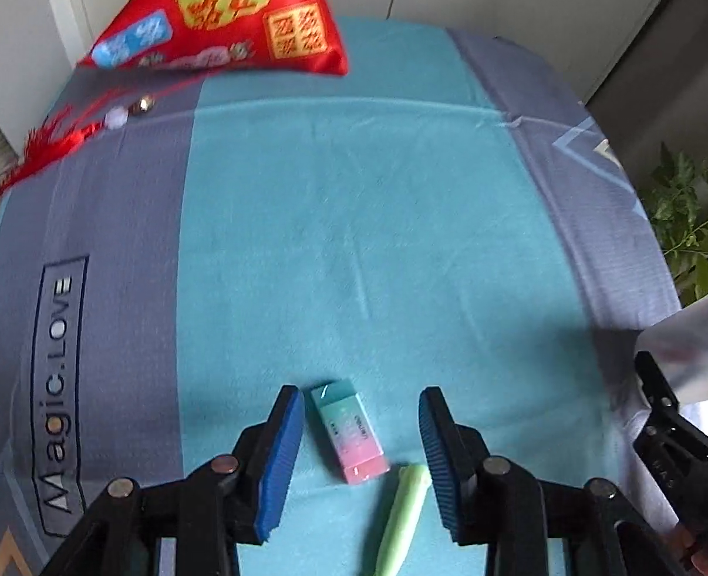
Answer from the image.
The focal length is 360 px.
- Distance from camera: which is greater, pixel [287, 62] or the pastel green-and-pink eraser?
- pixel [287, 62]
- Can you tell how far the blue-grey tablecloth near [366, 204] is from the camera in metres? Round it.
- around 0.21 meters
